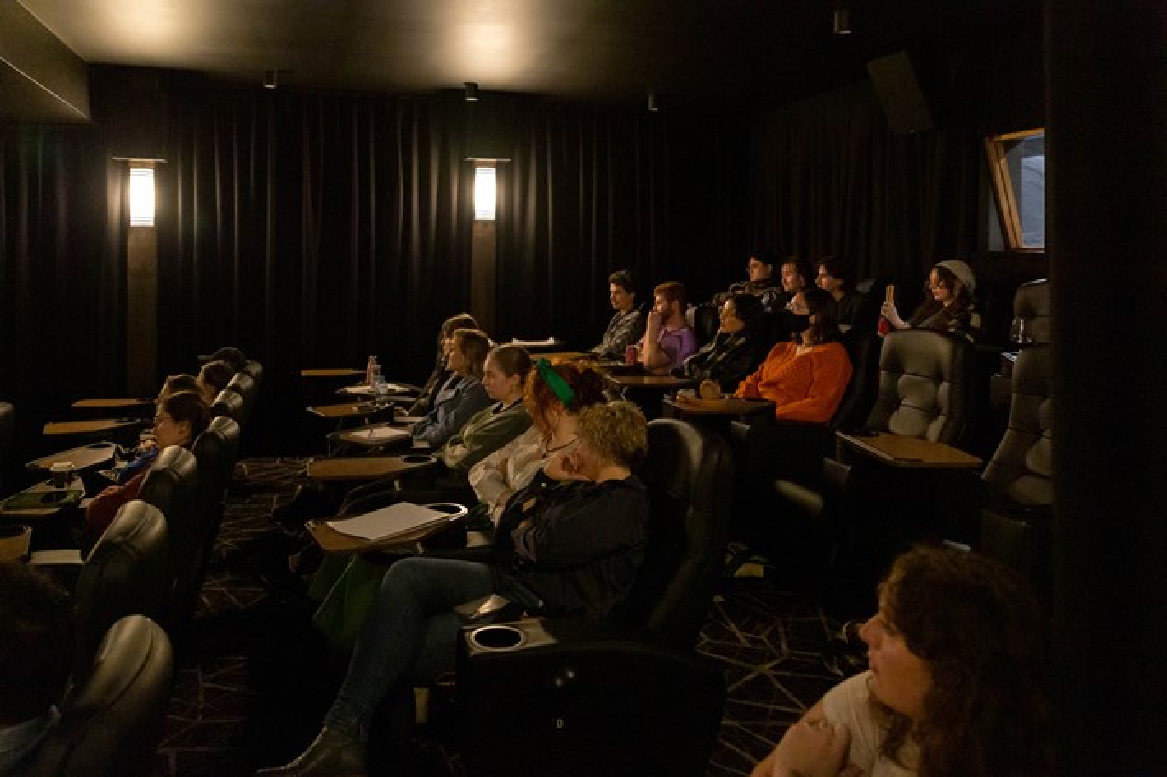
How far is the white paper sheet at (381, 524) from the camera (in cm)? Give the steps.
Edges: (326, 524), (450, 516)
Actual size ≈ 38.0 cm
Size in the image = √((450 - 326)² + (524 - 516)²) = 124 px
Focal length ≈ 1020 px
Distance from the camera = focal length · actual size / size in the image = 1020 · 38.0 / 124 = 312.6 cm
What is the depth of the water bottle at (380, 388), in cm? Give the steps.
Edges: (377, 364), (381, 407)
Actual size ≈ 27.9 cm
Size in the image = √((381 - 377)² + (407 - 364)²) = 43 px
Distance from the camera = focal length · actual size / size in the image = 1020 · 27.9 / 43 = 661.8 cm
